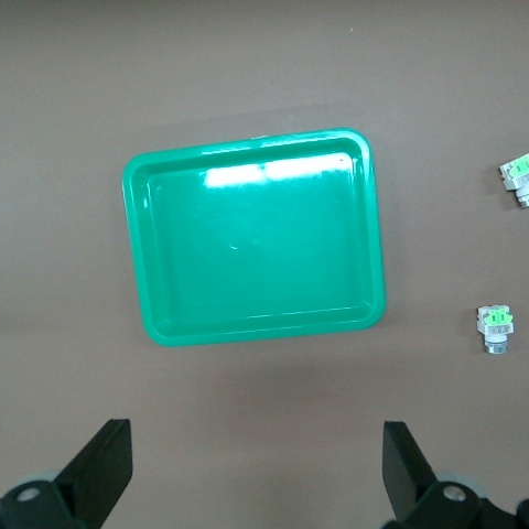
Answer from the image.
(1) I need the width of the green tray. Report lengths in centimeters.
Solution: 34.0
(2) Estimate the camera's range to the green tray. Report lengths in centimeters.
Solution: 60.5
